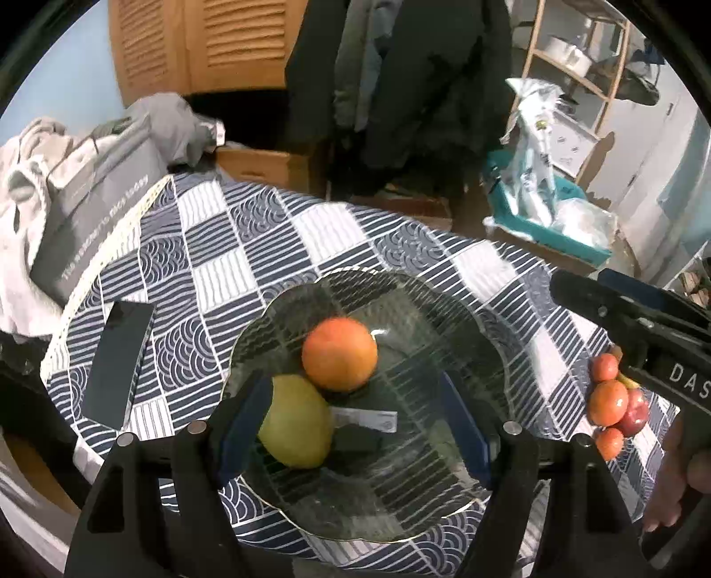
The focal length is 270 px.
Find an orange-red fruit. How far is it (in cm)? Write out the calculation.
Pixel: (339, 354)
Endpoints: (301, 354), (377, 354)
Apparent size = 377 - 301 = 76 px
Actual size ≈ 6.5 cm
Distance = focal length * actual size / apparent size = 270 * 6.5 / 76 = 23.1 cm
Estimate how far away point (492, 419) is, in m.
0.074
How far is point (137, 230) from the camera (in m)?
0.307
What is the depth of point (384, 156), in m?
0.493
